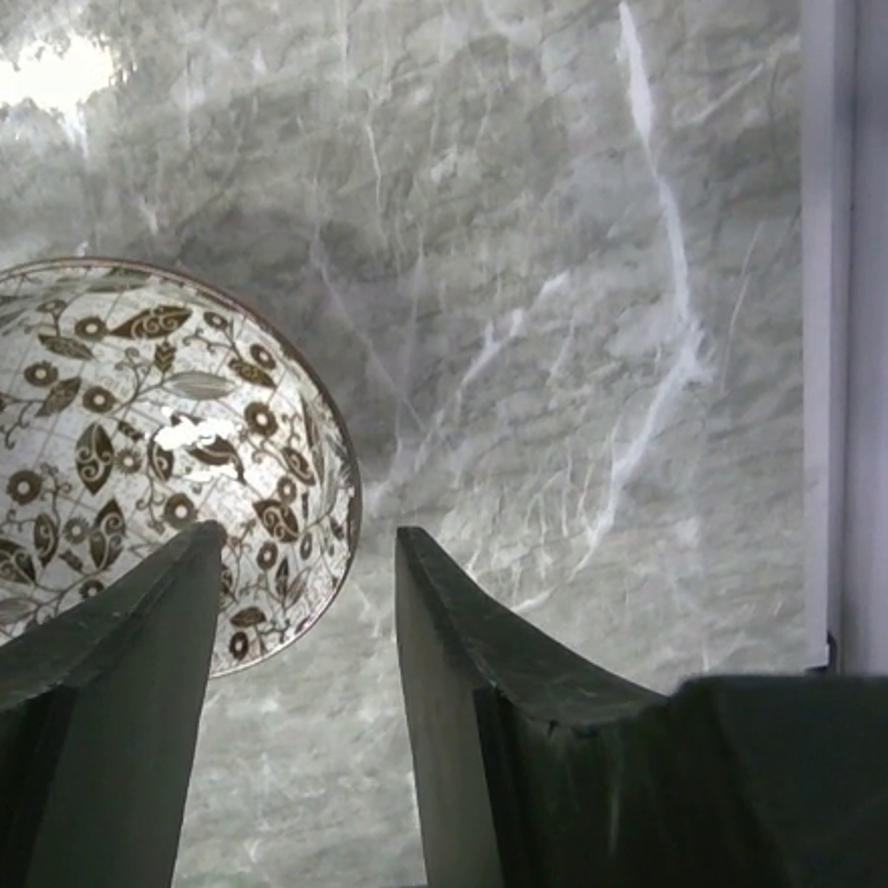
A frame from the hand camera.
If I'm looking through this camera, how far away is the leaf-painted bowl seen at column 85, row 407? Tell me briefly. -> 9.2 inches or so.
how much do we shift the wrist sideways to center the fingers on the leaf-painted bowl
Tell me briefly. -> 2.7 inches to the left, more or less.
